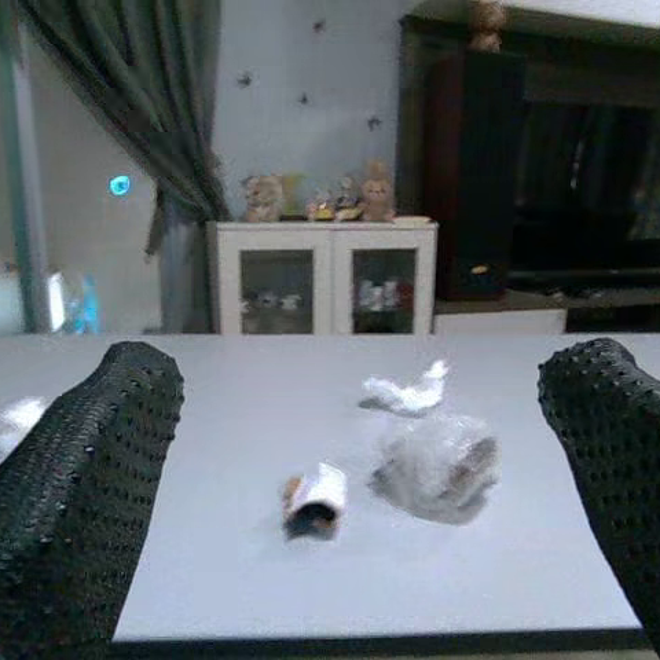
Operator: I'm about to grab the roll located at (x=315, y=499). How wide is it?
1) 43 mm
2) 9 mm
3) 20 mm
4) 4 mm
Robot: 1
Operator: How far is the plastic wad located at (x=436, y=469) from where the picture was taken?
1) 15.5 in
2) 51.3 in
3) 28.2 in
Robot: 1
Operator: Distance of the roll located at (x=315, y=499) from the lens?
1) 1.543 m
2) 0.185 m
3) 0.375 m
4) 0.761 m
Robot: 3
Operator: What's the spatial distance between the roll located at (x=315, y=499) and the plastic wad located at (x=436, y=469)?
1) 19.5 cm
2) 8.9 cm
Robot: 2
